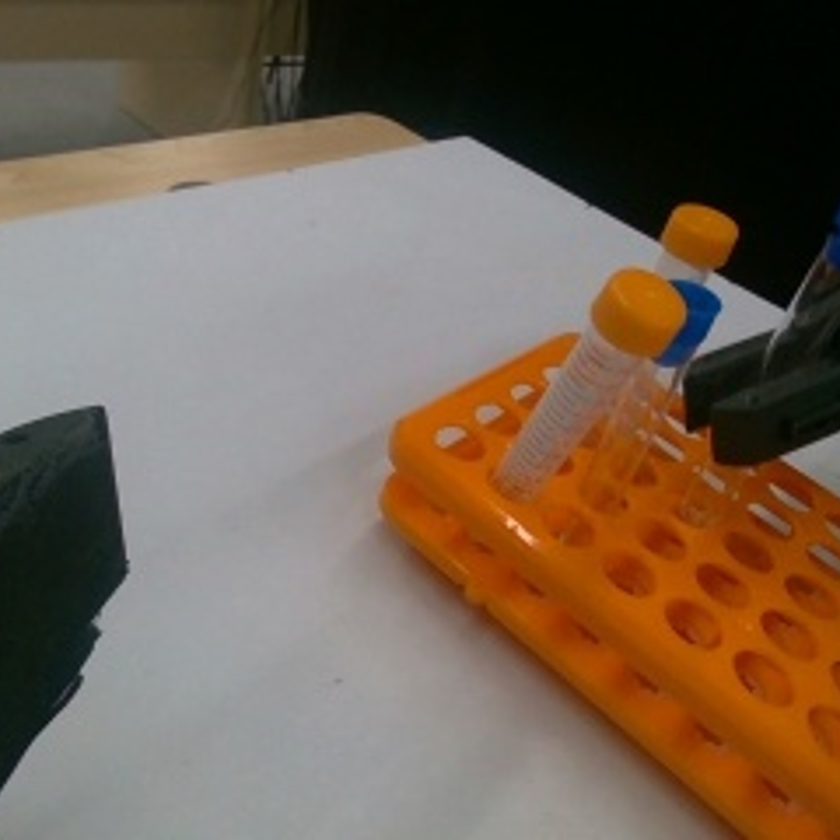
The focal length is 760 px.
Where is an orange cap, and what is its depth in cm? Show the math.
Pixel: (638, 313)
Opposite edges: (604, 287), (669, 334)
Apparent size = √((669 − 604)² + (334 − 287)²) = 80 px
True size ≈ 1.9 cm
Depth = focal length × true size ÷ apparent size = 760 × 1.9 ÷ 80 = 18.1 cm
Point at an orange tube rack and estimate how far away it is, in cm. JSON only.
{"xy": [719, 631], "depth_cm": 21.7}
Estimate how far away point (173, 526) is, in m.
0.26
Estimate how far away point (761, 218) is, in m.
1.08
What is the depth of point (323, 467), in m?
0.30
